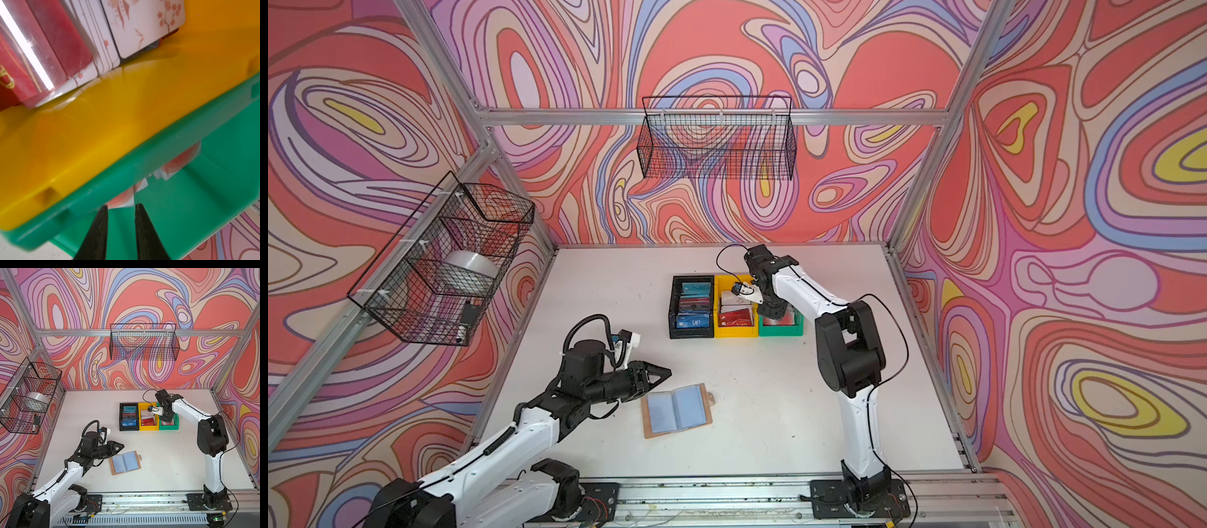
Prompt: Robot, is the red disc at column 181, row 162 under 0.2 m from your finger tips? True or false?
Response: True

